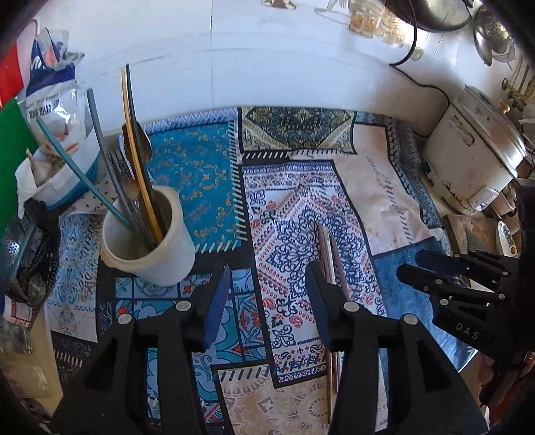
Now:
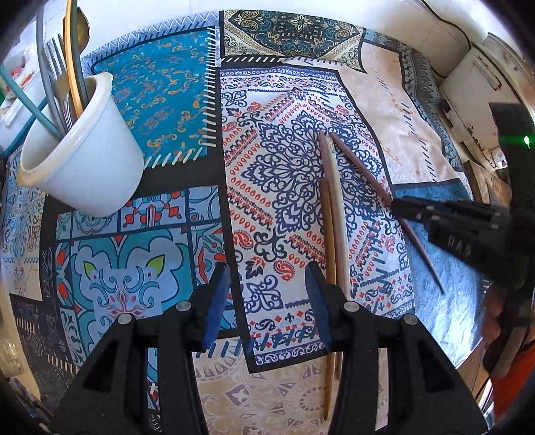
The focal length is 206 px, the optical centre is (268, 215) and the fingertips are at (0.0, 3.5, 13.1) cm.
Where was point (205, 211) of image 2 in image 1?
[243, 285]
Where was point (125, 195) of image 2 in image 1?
[184, 273]
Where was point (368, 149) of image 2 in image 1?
[354, 231]
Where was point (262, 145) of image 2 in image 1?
[278, 238]
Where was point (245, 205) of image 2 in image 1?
[269, 281]
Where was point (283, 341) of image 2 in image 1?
[296, 366]
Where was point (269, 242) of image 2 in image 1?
[286, 304]
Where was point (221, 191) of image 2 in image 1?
[253, 272]
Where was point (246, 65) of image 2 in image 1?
[262, 162]
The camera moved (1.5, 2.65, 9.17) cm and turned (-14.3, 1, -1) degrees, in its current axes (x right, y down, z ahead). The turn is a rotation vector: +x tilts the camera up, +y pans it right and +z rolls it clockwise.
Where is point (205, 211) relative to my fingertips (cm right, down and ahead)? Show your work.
In image 1: (243, 285)
Lens distortion: small
Corrected for the turn = (243, 285) rotated by (14.3, -1, 1) degrees = (240, 231)
Shift in x = 240 - 205 = 35 px
Pixels from centre = 240 - 268 = -28 px
Depth = (focal length * move right - pixels from centre * move ahead) / shift = (206 * 1.5 - (-28) * 9.17) / 35 = (309 - (-256.76)) / 35 = 565.76 / 35 = 16.2 cm
Right of the camera: about -5.1 cm
Down from the camera: about -0.4 cm
From the fingertips = (right, down, depth) - fingertips = (-5.1, -0.4, 16.2) - (0.0, 3.5, 13.1) = (-5.1, -3.9, 3.1) cm
Is that point where the fingertips would close? no
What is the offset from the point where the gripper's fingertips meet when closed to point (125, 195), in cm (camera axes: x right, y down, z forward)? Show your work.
In image 1: (184, 273)
Lens distortion: too large to triangulate
Depth by eye: about 14.0 cm
Right of the camera: about -11.8 cm
Down from the camera: about -1.7 cm
From the fingertips = (right, down, depth) - fingertips = (-11.8, -1.7, 14.0) - (0.0, 3.5, 13.1) = (-11.8, -5.2, 0.9) cm
Is that point where the fingertips would close? no
